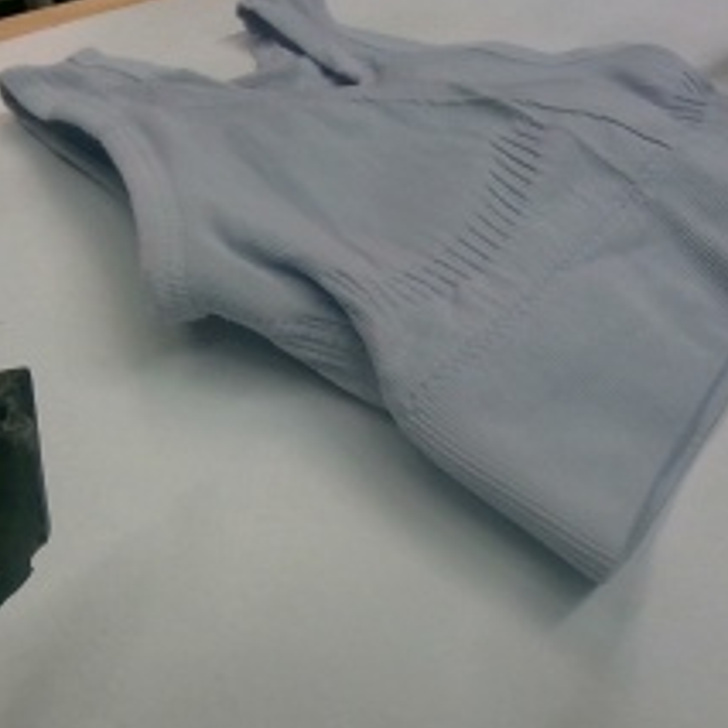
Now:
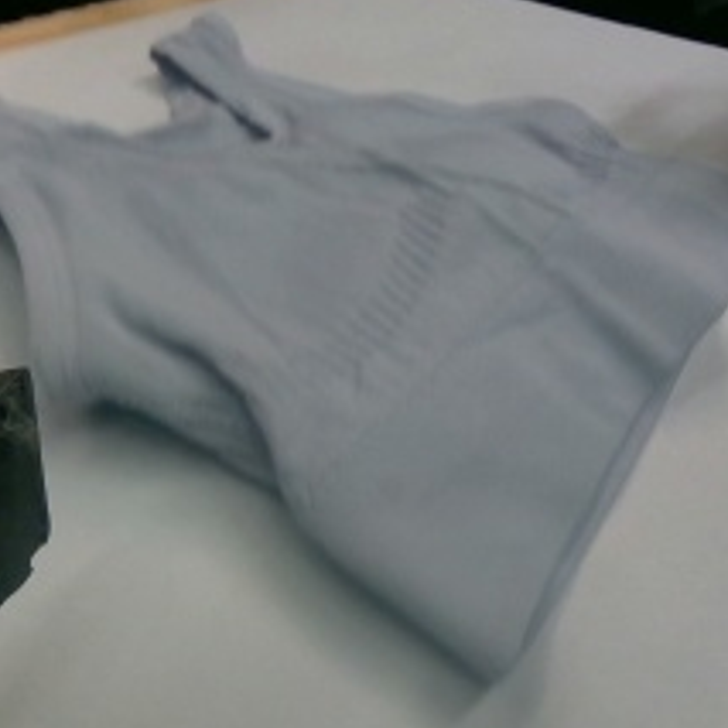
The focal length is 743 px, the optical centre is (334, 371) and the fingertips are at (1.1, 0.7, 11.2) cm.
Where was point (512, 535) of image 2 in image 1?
[613, 449]
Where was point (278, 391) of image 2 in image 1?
[379, 307]
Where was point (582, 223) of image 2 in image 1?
[683, 155]
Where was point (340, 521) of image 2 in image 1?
[442, 426]
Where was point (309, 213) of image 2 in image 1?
[402, 145]
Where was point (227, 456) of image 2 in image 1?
[326, 370]
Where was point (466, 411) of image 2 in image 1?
[564, 332]
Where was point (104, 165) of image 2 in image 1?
[201, 105]
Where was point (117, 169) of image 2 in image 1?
[215, 108]
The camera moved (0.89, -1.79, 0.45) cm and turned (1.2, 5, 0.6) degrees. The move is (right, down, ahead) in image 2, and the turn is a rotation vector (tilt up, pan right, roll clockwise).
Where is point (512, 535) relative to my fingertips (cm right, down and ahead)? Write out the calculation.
Same point in image 1: (613, 449)
Lens distortion: small
Without the rotation = (613, 449) rotated by (-1.2, -5, -0.6) degrees = (543, 460)
Parallax in y = 460 - 535 = -75 px
Pixels from centre = 460 - 371 = 89 px
Depth = (focal length · move down - pixels from centre · move ahead) / parallax = (743 · (-1.79) - 89 · 0.45) / (-75) = (-1329.97 - 40.05) / (-75) = -1370.02 / (-75) = 18.3 cm
Right of the camera = (x - centre x) · depth / focal length = (512 - 334) · 18.3 / 743 = 4.4 cm
Down from the camera = (y - centre y) · depth / focal length = (535 - 371) · 18.3 / 743 = 4.0 cm
From the fingertips = (right, down, depth) - fingertips = (4.4, 4.0, 18.3) - (1.1, 0.7, 11.2) = (3.3, 3.3, 7.1) cm
Between the fingers? no
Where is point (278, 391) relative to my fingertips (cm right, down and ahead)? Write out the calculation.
Same point in image 1: (379, 307)
Lens distortion: small
Without the rotation = (379, 307) rotated by (-1.2, -5, -0.6) degrees = (313, 323)
Parallax in y = 323 - 391 = -68 px
Pixels from centre = 323 - 371 = -48 px
Depth = (focal length · move down - pixels from centre · move ahead) / parallax = (743 · (-1.79) - (-48) · 0.45) / (-68) = (-1329.97 - (-21.6)) / (-68) = -1308.37 / (-68) = 19.2 cm
Right of the camera = (x - centre x) · depth / focal length = (278 - 334) · 19.2 / 743 = -1.4 cm
Down from the camera = (y - centre y) · depth / focal length = (391 - 371) · 19.2 / 743 = 0.5 cm
From the fingertips = (right, down, depth) - fingertips = (-1.4, 0.5, 19.2) - (1.1, 0.7, 11.2) = (-2.5, -0.2, 8.0) cm
Between the fingers? no
